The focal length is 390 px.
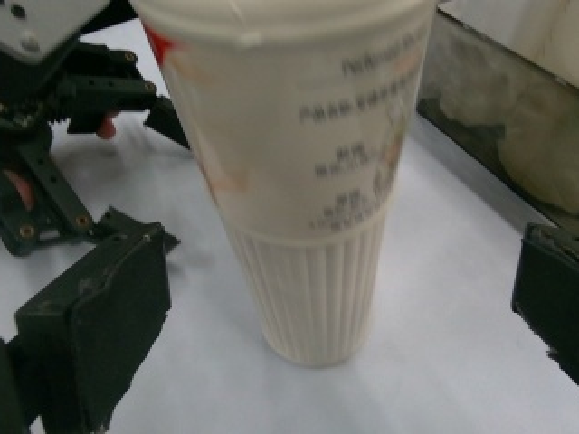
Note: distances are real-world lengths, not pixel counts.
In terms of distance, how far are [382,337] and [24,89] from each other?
19.8cm

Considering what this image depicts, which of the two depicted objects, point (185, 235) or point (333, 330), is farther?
point (185, 235)

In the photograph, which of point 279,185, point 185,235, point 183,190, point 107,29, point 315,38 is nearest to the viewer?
point 315,38

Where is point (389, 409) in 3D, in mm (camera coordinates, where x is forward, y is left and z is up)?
(172, -45, -86)

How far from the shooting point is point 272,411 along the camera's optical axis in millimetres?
177

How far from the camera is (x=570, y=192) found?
19.7 centimetres

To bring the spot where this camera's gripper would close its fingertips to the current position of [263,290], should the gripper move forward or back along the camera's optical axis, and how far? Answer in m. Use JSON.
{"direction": "forward", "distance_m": 0.029}

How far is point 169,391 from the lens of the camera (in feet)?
0.614

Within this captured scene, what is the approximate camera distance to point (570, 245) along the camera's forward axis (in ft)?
0.240

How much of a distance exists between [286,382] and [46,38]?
0.171 meters

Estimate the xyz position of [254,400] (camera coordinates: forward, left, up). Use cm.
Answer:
(18.1, 1.6, -8.4)

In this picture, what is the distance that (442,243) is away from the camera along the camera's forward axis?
218mm

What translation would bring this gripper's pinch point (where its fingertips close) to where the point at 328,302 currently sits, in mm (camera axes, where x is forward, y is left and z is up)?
(27, 0, -24)

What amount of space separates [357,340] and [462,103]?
159 millimetres

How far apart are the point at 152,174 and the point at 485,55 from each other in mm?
216

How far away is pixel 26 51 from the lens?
0.468 feet

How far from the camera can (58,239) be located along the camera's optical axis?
0.631ft

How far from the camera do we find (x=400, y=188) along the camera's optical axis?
243mm

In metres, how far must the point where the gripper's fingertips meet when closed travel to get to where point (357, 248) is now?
0.011

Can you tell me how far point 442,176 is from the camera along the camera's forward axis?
24.7 centimetres

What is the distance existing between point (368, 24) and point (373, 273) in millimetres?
97

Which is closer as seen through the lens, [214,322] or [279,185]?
[279,185]

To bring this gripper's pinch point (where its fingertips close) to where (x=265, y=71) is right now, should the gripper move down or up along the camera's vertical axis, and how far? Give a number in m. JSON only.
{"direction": "up", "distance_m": 0.032}

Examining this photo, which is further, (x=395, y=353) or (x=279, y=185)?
(x=395, y=353)

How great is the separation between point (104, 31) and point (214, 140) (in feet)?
1.240

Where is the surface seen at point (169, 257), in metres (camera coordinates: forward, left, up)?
(0.230, 0.069, -0.023)

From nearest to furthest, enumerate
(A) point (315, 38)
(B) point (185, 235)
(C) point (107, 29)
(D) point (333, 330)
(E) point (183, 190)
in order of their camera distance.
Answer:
(A) point (315, 38) < (D) point (333, 330) < (B) point (185, 235) < (E) point (183, 190) < (C) point (107, 29)
